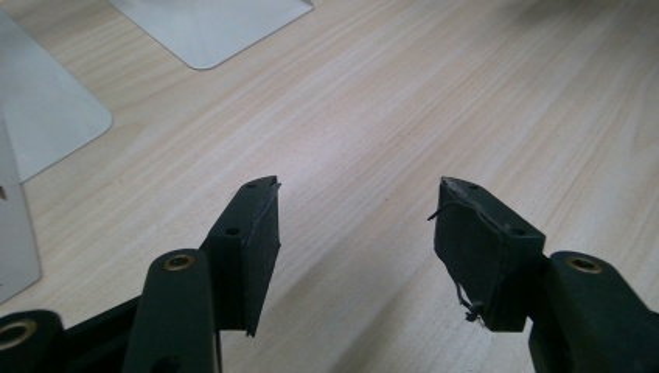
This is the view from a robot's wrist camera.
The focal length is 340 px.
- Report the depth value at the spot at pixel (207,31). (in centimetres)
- 19.0cm.
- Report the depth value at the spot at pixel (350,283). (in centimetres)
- 12.2cm.
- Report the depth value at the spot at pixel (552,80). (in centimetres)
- 18.4cm.
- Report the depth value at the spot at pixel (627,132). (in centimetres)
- 16.6cm.
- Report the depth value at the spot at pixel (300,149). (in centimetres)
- 15.2cm.
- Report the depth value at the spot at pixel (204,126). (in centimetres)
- 15.6cm.
